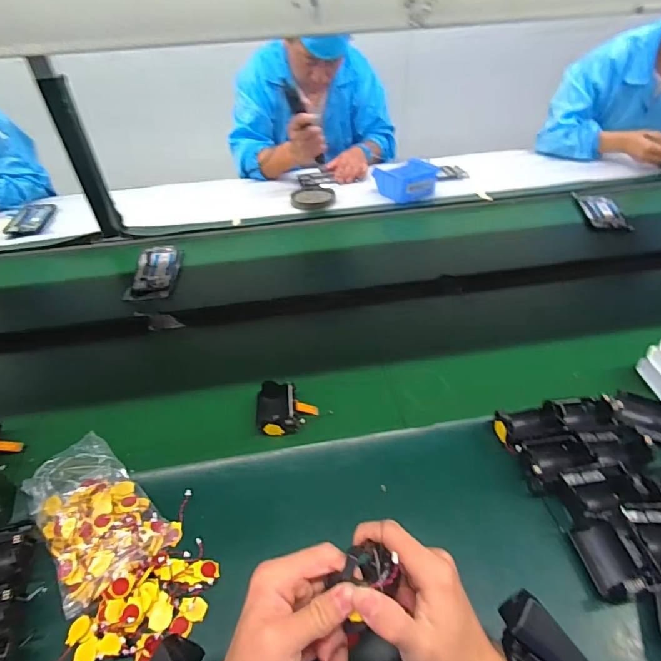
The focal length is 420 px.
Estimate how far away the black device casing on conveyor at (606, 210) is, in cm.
98.6
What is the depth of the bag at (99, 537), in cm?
44.1
